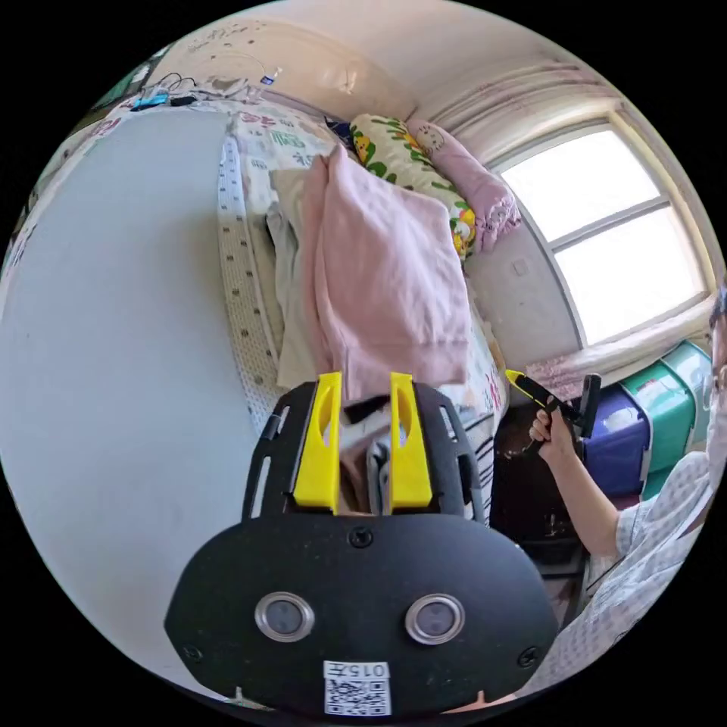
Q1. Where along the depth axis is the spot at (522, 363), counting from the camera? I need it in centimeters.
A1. 125.8 centimeters.

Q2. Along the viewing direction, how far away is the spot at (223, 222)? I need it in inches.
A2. 10.7 inches.

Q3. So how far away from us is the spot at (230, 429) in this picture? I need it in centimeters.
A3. 21.6 centimeters.

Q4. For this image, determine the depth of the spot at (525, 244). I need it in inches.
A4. 41.8 inches.

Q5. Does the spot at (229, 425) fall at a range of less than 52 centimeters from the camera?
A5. Yes.

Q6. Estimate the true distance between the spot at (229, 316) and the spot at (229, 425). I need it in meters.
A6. 0.146 meters.

